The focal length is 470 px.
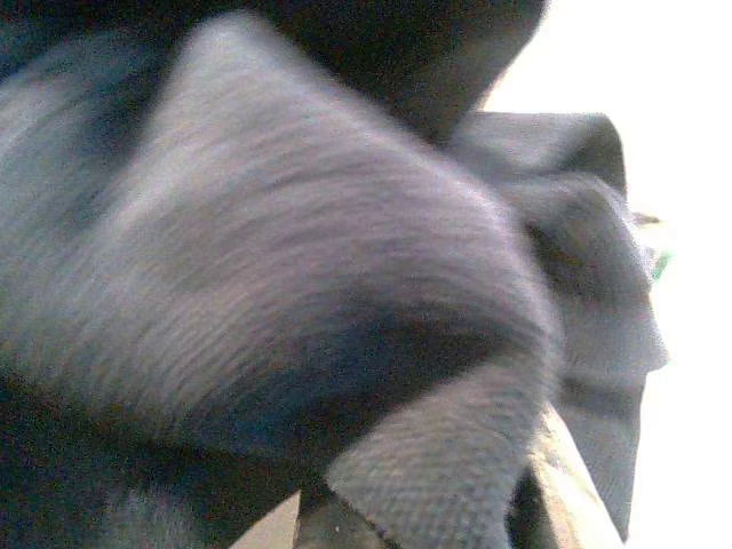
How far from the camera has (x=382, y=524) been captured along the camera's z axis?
2.18 inches

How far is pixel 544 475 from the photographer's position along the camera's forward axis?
0.181 ft

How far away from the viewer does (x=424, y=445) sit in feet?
0.186

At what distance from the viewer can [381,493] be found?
0.057 metres

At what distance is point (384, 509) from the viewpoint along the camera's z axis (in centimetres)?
5.6

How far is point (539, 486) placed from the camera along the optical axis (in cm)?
5.5

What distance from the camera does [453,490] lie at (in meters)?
0.055

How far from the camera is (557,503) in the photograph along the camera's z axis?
0.181ft

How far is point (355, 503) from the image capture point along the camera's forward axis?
5.8cm
